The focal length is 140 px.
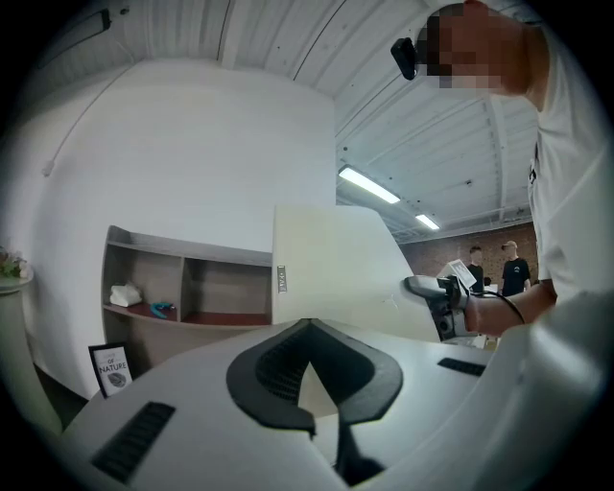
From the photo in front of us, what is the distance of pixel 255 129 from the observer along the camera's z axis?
68.7 centimetres

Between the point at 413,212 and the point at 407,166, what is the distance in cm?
187.3

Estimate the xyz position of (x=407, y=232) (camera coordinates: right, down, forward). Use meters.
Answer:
(3.390, -0.416, 4.369)

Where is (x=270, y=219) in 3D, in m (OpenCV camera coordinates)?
(-0.177, -0.121, 0.663)

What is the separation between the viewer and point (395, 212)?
132.82 inches

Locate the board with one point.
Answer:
(326,268)

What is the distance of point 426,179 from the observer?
203.7cm

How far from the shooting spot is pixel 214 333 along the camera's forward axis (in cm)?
47.4

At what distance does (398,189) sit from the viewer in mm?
2498

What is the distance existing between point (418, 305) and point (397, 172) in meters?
2.635

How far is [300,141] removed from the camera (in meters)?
0.813

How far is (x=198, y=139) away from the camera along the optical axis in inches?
21.16

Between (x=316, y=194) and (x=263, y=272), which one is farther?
(x=316, y=194)

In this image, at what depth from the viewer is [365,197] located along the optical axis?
9.395ft

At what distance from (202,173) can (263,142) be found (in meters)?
0.373

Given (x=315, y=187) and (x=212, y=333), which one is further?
(x=315, y=187)

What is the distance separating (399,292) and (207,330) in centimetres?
66.3

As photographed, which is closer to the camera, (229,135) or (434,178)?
(229,135)
